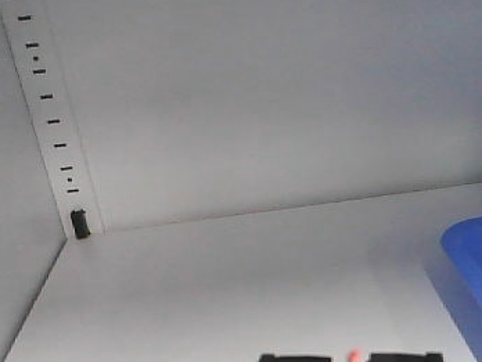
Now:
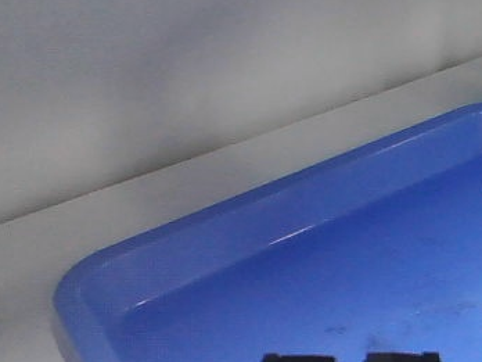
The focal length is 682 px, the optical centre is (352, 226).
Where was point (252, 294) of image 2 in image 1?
out of view
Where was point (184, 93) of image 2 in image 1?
out of view
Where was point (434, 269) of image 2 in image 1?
out of view
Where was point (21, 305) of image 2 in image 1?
[401, 251]
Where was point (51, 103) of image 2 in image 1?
[440, 111]
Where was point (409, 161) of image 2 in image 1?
out of view
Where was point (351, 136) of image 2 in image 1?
out of view
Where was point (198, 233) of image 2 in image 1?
out of view
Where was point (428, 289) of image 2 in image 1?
out of view
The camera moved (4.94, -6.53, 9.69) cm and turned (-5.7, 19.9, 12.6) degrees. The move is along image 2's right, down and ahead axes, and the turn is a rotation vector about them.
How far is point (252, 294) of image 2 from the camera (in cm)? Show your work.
Same point in image 1: out of view, so can't triangulate
Depth: about 37.2 cm
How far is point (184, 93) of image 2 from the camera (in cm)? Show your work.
Same point in image 1: out of view, so can't triangulate
Depth: about 51.9 cm
